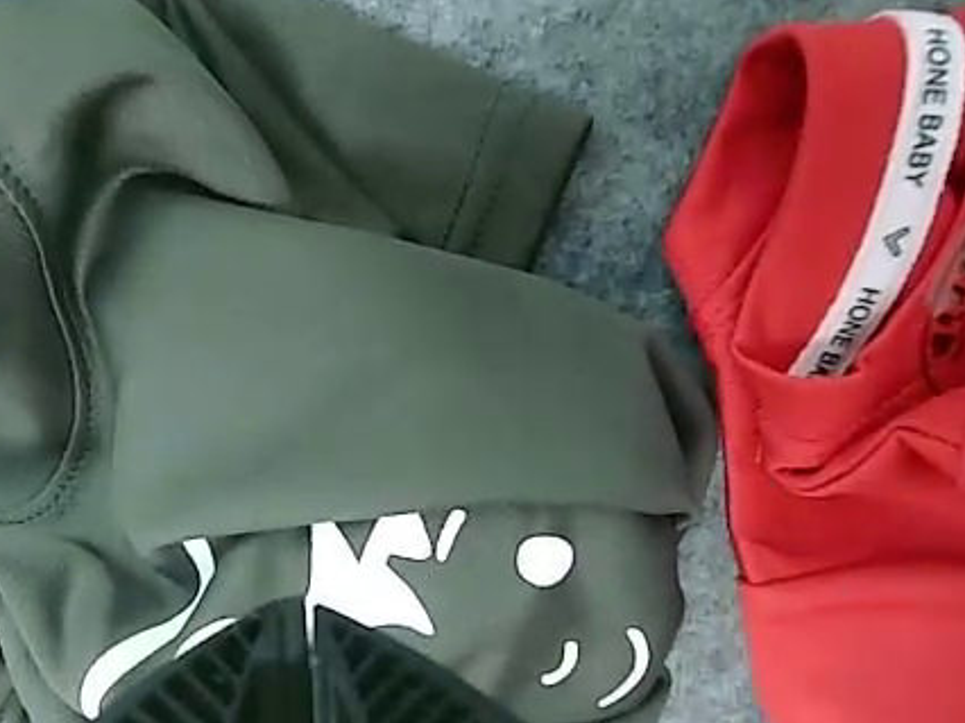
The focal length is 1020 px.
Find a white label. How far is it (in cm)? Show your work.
Location: (938, 48)
Endpoints: (844, 372), (936, 14)
Apparent size = sqrt((936 - 844)**2 + (372 - 14)**2) = 370 px
Actual size ~ 6.2 cm
Distance from the camera = focal length * actual size / apparent size = 1020 * 6.2 / 370 = 17.1 cm
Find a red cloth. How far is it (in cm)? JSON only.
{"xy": [911, 486], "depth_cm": 19.0}
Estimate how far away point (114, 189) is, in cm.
20.0
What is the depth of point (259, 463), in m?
0.187
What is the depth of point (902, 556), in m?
0.204
